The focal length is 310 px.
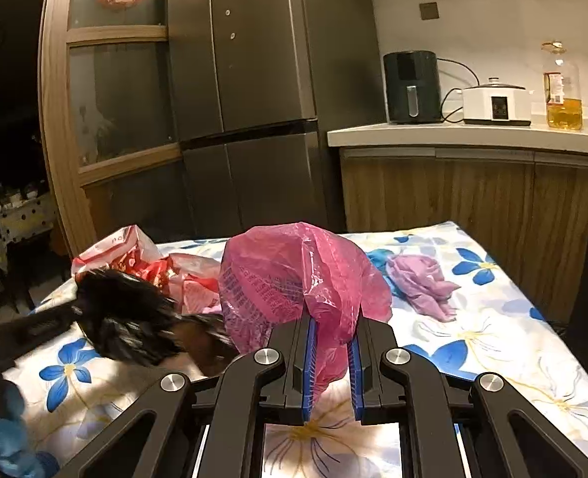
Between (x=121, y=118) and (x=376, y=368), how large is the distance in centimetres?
143.9

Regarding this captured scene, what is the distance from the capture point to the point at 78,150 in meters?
0.97

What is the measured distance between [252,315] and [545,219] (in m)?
0.87

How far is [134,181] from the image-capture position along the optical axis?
3.930ft

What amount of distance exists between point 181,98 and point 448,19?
1233 millimetres

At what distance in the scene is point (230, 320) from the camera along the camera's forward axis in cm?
14.0

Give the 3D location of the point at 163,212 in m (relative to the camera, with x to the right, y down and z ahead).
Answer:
(-0.628, -0.119, 1.362)

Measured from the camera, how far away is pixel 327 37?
87.0 centimetres

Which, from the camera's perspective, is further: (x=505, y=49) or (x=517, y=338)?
(x=505, y=49)

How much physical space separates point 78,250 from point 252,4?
110.9 cm

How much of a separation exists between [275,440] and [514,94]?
1110 mm

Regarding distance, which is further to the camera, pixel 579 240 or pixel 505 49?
pixel 505 49

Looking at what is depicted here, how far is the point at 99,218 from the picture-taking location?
1.08m

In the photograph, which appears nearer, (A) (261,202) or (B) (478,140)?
(B) (478,140)

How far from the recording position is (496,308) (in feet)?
0.88

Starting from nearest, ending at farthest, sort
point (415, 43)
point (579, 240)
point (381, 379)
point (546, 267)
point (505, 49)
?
point (381, 379) < point (579, 240) < point (546, 267) < point (505, 49) < point (415, 43)

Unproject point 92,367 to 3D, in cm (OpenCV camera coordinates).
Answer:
(-21.6, 13.6, 24.7)

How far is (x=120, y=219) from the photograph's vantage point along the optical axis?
1.18 m

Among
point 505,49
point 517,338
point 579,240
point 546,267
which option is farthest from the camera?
point 505,49

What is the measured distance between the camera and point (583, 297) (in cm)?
23.2

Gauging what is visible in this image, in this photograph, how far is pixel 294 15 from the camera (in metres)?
0.73

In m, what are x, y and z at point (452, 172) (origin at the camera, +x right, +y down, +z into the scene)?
(0.446, -0.187, 0.762)

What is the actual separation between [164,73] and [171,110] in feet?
0.65
